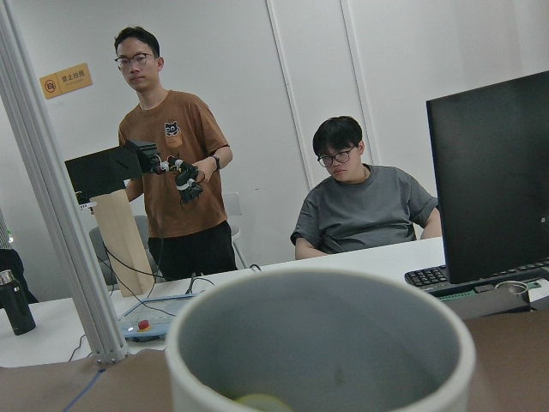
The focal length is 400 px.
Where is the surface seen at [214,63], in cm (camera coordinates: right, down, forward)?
(-38.6, -90.1, 252.5)

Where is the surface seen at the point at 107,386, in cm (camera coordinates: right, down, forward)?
(-30.1, 32.6, 71.0)

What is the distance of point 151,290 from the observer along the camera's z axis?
149.2cm

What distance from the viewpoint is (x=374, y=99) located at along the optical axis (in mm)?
2393

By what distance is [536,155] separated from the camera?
0.65 metres

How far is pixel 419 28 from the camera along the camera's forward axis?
7.435ft

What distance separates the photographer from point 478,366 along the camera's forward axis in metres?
0.52

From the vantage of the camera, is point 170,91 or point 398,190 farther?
point 170,91

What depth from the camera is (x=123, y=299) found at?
4.837 ft

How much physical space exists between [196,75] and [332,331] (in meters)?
2.62

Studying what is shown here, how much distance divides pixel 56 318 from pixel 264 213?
1480 millimetres

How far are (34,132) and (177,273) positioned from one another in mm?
1241

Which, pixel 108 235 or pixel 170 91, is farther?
pixel 170 91

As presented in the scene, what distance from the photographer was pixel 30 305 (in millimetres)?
1733

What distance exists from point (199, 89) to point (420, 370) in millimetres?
2635

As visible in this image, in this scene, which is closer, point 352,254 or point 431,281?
point 431,281

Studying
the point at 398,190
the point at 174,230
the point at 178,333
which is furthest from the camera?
the point at 174,230

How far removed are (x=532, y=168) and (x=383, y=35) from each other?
1913 mm

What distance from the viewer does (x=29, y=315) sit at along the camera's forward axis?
141.8cm

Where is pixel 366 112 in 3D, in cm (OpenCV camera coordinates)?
(55.3, -55.8, 240.9)

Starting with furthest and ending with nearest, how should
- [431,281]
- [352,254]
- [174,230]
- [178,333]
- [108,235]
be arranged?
[174,230]
[108,235]
[352,254]
[431,281]
[178,333]

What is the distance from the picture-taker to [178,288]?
1.43m

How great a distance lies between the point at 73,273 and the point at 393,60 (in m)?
2.14
